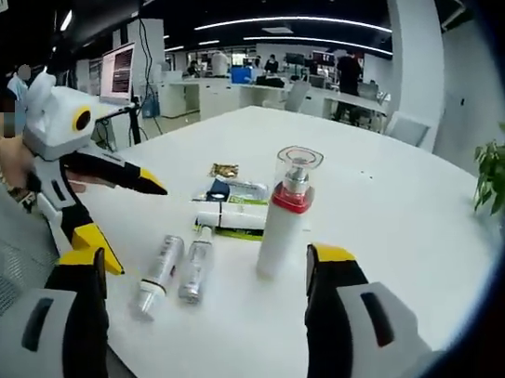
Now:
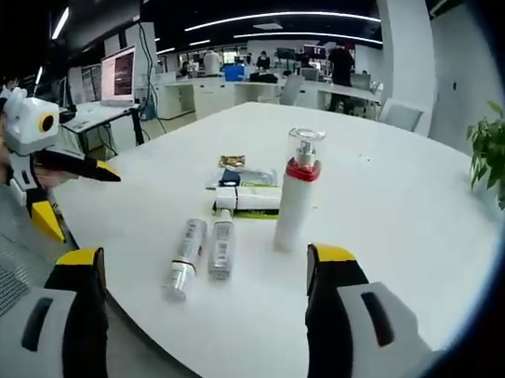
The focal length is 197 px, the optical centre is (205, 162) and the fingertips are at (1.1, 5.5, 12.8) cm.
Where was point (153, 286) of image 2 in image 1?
[121, 304]
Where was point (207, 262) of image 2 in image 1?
[178, 285]
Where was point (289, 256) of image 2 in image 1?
[270, 284]
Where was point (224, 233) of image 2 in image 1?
[200, 256]
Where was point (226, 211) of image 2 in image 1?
[207, 228]
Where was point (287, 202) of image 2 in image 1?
[273, 232]
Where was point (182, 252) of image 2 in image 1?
[153, 271]
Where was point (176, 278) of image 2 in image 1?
[144, 299]
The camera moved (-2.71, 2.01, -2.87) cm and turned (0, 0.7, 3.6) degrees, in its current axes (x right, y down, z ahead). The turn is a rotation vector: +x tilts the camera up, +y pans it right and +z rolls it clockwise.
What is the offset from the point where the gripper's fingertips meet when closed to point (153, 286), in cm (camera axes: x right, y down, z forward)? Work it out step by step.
Match in image 1: (121, 304)
Lens distortion: too large to triangulate
Estimated depth: about 21.5 cm
Right of the camera: about -6.8 cm
Down from the camera: about 16.4 cm
From the fingertips = (right, down, depth) - fingertips = (-6.8, 16.4, 21.5) - (1.1, 5.5, 12.8) = (-7.9, 10.9, 8.7) cm
Is that point where the fingertips would close? no
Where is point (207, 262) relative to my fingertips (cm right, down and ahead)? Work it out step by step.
Match in image 1: (178, 285)
Lens distortion: too large to triangulate
Estimated depth: about 22.9 cm
Right of the camera: about 0.2 cm
Down from the camera: about 12.9 cm
From the fingertips = (right, down, depth) - fingertips = (0.2, 12.9, 22.9) - (1.1, 5.5, 12.8) = (-0.9, 7.4, 10.1) cm
Is that point where the fingertips would close? no
